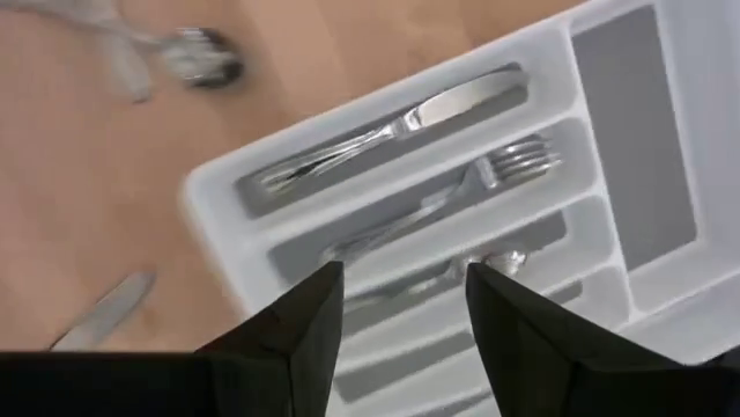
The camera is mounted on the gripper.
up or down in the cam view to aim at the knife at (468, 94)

Up

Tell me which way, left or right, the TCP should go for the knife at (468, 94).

Right

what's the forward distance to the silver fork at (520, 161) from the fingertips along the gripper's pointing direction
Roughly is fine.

~7 in

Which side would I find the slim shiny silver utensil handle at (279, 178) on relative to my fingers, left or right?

Left

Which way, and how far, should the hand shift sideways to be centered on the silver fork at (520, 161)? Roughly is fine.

4 in to the right

